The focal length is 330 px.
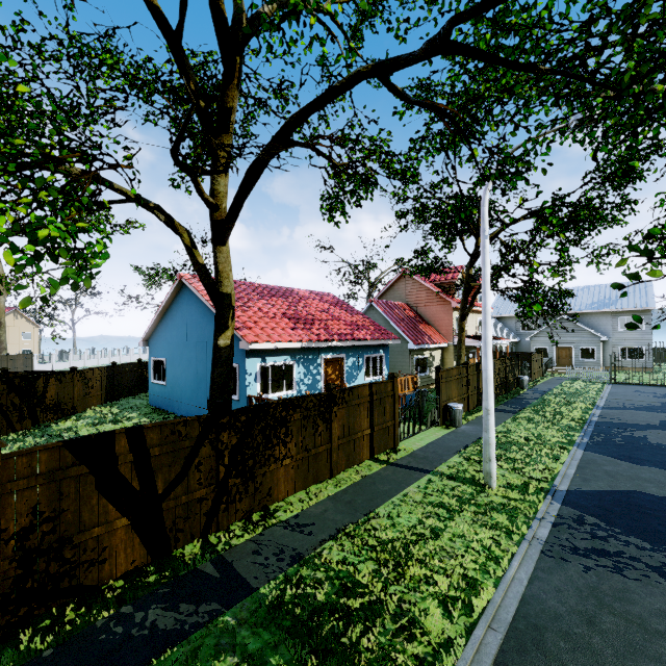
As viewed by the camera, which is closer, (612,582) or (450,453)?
(612,582)

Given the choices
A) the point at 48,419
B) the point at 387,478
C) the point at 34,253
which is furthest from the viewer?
the point at 48,419

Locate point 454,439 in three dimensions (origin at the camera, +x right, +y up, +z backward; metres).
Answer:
(4.64, -4.08, -12.73)

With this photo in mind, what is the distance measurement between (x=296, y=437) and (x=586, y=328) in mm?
36514

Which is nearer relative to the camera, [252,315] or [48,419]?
[252,315]

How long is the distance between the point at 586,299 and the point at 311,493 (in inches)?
1646

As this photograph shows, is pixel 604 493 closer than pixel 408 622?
No

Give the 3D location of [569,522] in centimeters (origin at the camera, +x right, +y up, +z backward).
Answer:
(515, -413, -725)

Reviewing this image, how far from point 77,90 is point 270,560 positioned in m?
12.7

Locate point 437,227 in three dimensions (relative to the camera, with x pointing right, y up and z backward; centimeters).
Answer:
(558, 564, -1777)

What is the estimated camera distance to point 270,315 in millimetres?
15023

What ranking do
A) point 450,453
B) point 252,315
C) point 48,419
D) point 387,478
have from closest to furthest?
1. point 387,478
2. point 450,453
3. point 252,315
4. point 48,419

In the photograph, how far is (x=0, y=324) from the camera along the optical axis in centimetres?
4694

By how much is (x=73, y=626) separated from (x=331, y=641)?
356cm

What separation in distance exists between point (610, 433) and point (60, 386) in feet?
81.5

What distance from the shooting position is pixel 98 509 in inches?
208

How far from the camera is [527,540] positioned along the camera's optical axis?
21.6ft

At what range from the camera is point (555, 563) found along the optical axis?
5.97 meters

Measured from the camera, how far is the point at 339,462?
31.4ft

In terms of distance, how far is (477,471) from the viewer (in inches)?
381

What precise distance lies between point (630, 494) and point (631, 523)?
5.64ft

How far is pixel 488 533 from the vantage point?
6.78 metres

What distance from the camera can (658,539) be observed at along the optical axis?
260 inches
